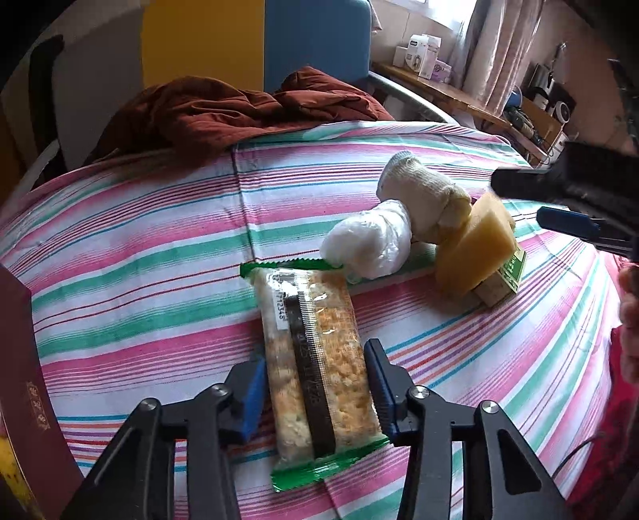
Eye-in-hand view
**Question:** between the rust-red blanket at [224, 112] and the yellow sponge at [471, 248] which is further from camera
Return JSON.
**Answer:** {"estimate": "rust-red blanket"}

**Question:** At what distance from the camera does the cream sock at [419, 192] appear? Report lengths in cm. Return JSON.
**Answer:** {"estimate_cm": 14.9}

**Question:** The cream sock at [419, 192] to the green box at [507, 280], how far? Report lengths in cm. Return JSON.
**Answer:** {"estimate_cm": 9.3}

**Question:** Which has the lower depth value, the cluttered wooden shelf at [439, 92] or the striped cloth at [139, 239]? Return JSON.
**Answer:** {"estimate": "striped cloth"}

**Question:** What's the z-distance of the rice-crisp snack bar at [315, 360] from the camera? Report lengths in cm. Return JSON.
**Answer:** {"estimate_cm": 10.0}

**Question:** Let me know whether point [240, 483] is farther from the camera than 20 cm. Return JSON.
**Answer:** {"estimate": false}

